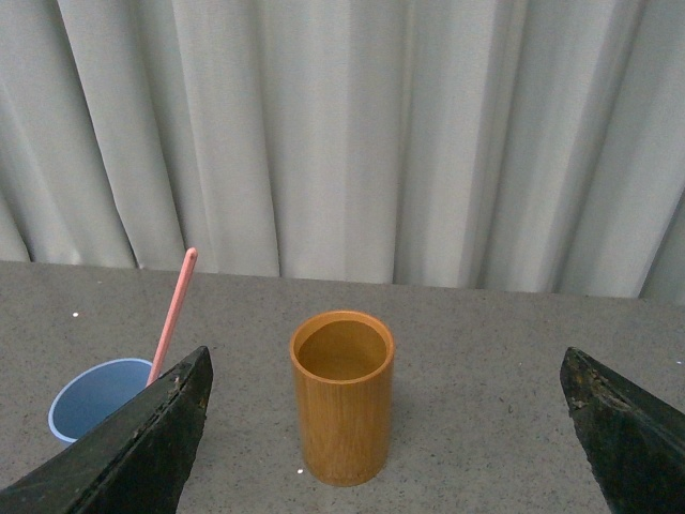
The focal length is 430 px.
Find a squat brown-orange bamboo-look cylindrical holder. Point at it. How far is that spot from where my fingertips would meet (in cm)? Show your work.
Where the fingertips would meet: at (376, 358), depth: about 10.0 cm
Squat brown-orange bamboo-look cylindrical holder: at (340, 397), depth: about 30.9 cm
Forward = object depth - fingertip depth = 30.9 - 10.0 = 20.9 cm
Right of the fingertips: about -1.0 cm
Down from the fingertips: about 7.6 cm
Straight-line distance = sqrt(forward^2 + right^2 + down^2) = sqrt(20.9^2 + (-1.0)^2 + 7.6^2) = 22.3 cm
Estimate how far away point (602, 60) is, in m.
0.457
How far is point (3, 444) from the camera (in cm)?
40.3
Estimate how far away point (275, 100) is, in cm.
53.1
